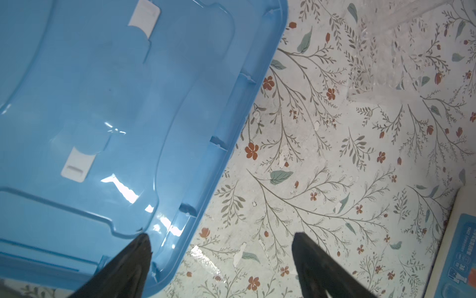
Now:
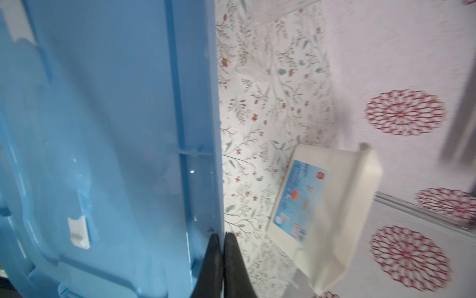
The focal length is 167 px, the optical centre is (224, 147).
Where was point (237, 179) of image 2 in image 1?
[360, 250]
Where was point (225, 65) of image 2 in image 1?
[332, 97]
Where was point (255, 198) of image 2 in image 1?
[391, 276]
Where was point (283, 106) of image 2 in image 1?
[429, 131]
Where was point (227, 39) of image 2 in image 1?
[332, 64]
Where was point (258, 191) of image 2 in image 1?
[395, 264]
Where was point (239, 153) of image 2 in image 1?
[360, 211]
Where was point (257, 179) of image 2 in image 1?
[393, 246]
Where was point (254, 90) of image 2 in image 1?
[378, 119]
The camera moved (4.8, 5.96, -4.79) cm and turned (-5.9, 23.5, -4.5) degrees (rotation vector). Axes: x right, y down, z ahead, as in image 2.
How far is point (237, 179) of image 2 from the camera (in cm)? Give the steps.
In image 1: (360, 250)
Lens distortion: small, but non-square pixels can throw off triangulation
Estimated depth ≈ 38.1 cm
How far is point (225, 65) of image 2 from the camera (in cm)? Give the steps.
In image 1: (332, 97)
Lens distortion: small, but non-square pixels can throw off triangulation
Estimated depth ≈ 29.7 cm
